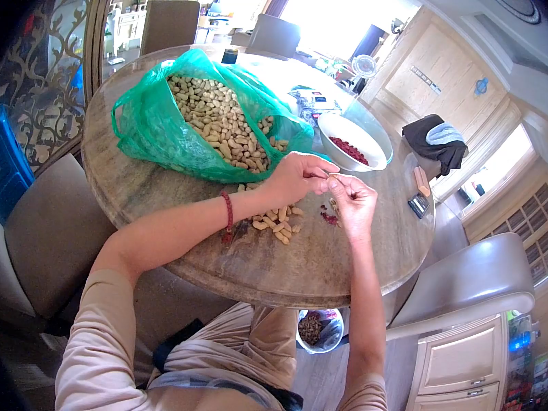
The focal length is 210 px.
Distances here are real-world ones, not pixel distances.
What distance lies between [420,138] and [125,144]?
1.536 metres

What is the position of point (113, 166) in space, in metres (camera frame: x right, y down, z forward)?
(-0.304, -0.074, 0.309)

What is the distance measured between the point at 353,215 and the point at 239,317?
0.387 m

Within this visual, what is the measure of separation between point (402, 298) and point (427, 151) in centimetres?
91.8

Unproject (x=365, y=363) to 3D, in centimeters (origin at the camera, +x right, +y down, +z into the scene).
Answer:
(15.2, 27.0, 26.0)

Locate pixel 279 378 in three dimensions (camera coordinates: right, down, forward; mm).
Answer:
(5, 399, 364)

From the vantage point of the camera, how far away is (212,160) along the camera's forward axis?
12.45 inches

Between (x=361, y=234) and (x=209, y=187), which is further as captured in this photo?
(x=209, y=187)

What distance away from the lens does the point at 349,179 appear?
0.319 metres

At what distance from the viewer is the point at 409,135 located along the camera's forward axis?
1.197 meters

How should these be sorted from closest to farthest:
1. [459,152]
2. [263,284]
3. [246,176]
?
[263,284]
[246,176]
[459,152]

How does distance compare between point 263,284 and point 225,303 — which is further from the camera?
point 225,303

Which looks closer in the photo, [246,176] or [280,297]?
[280,297]

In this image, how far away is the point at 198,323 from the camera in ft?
1.586

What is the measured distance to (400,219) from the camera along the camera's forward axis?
51.5 centimetres

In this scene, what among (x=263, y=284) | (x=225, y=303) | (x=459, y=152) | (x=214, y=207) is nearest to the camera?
(x=214, y=207)

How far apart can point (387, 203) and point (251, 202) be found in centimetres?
43.2

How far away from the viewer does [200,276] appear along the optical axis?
0.949 ft

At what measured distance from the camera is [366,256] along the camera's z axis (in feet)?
1.014

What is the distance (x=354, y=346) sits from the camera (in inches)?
11.62

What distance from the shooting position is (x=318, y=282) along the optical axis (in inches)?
12.83

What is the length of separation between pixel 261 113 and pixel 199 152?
149mm

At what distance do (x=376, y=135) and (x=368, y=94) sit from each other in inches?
72.52
